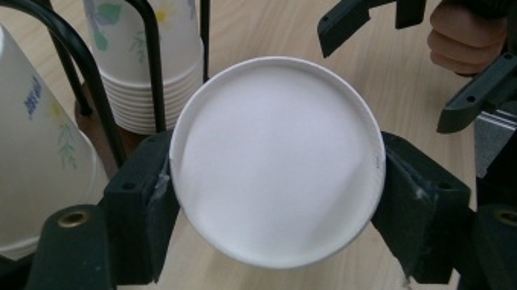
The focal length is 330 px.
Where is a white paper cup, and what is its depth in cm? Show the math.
Pixel: (278, 151)
Edges: (230, 68), (325, 257)
Size in pixels = √((325 - 230)² + (257 - 68)²) = 212 px
True size ≈ 5.3 cm
Depth = focal length · true size / size in pixels = 330 · 5.3 / 212 = 8.2 cm
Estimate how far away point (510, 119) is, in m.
1.212
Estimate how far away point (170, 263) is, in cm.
19.9
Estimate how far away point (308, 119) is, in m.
0.086
